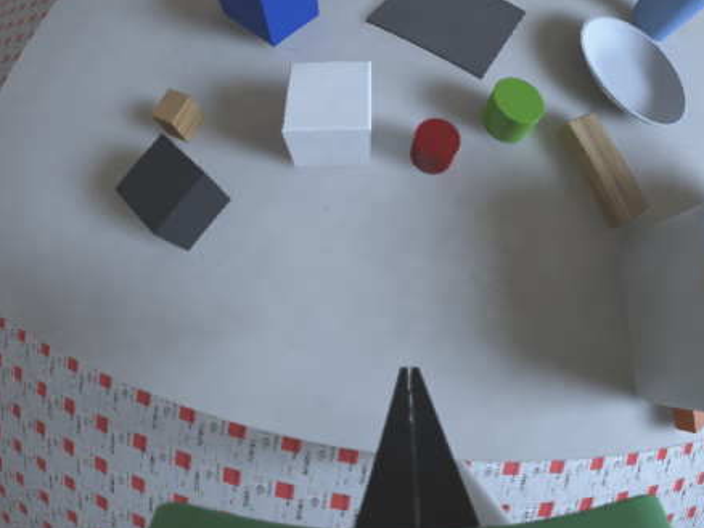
The cylinder at column 511, row 109 is how far from the camera? Report lengths in cm. Answer: 21.0cm.
is the camera less than 30cm away from the block at column 172, row 194
True or false? Answer: True.
What is the distance between the camera and the cube at column 328, row 113? Report lengths in cm. Answer: 19.2cm.
Measure how much further back pixel column 100, row 212 is relative to pixel column 304, row 84. Report lengths in cm. Answer: 4.4cm.
So which is further, pixel column 690, row 270 or pixel column 624, row 177? Answer: Pixel column 624, row 177.
What is the distance between the cube at column 328, row 113 and the block at column 172, row 194, measured point to point? Report lengths in cm. Answer: 9.9cm.
Could you check which is nearer to the camera, pixel column 122, row 467 or pixel column 245, row 219? Answer: Pixel column 245, row 219.
Estimate the distance between the camera and pixel column 254, row 440. Report lengths in cm. Answer: 106.2cm.
